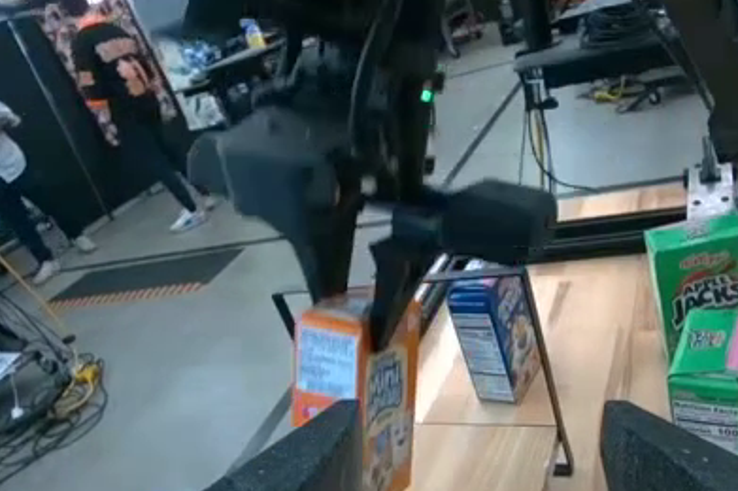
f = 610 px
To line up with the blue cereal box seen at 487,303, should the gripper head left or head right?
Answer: Right.
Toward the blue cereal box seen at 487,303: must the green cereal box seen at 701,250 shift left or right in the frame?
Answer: Left.
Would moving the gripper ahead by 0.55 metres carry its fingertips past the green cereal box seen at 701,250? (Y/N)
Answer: Y.
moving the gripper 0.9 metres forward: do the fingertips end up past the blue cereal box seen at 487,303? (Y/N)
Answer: Y.
